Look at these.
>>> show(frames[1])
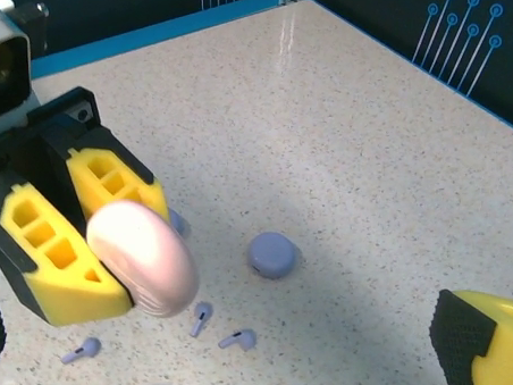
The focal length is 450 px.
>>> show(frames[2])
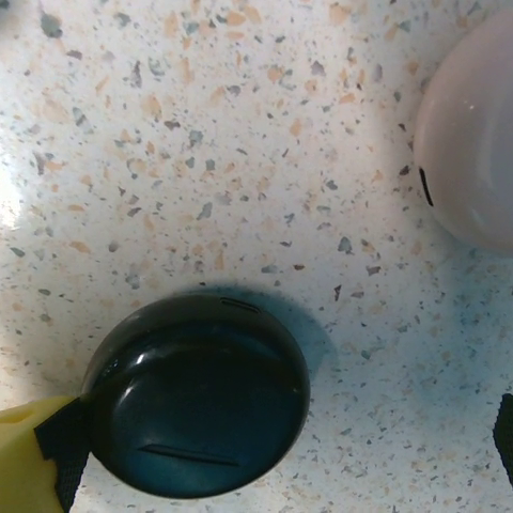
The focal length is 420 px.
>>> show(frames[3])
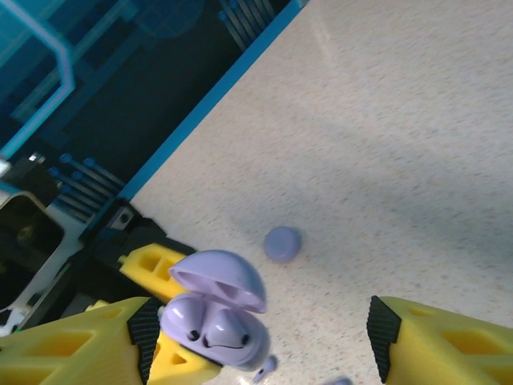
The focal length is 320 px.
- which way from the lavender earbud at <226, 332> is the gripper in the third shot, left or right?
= right
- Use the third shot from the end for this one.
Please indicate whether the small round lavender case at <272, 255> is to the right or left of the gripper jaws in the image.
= right
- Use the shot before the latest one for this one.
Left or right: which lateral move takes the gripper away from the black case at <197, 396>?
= right
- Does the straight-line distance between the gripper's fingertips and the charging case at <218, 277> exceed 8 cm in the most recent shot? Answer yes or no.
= No.
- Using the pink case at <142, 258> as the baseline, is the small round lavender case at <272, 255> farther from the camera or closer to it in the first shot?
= farther
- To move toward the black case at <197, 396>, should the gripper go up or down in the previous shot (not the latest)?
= up
